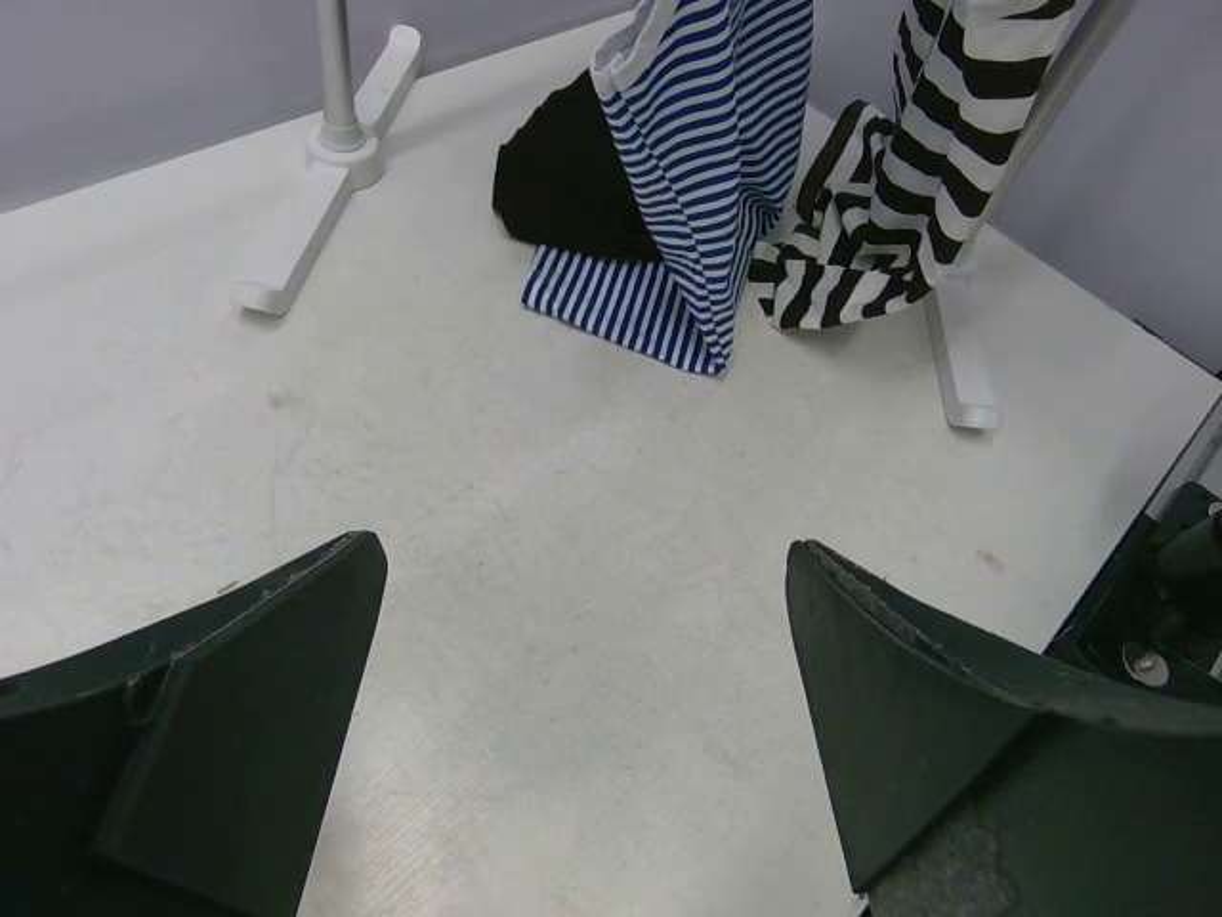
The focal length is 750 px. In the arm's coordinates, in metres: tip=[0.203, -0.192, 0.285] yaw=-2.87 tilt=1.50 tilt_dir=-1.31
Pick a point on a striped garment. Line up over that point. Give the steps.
Striped garment: at (701, 81)
Going straight down, the gripper lands at: (508, 813)
Gap right in the image: about 0.061 m
Gap up in the image: about 0.316 m
Image right, in the arm's axes = (cos(yaw), sin(yaw)) = (cos(-2.87), sin(-2.87)) = (-0.963, -0.268)
Image up, in the arm's axes = (-sin(yaw), cos(yaw)) = (0.268, -0.963)
Move = gap right * image right + gap up * image up = 0.061 * (-0.963, -0.268) + 0.316 * (0.268, -0.963) = (0.026, -0.321) m
Goal = tip + move = (0.203, -0.192) + (0.026, -0.321) = (0.229, -0.513) m
Distance to move = sqrt(0.026^2 + (-0.321)^2) = 0.322 m
Lined up before moving (within 0.02 m)? 0.322 >= 0.02, so no
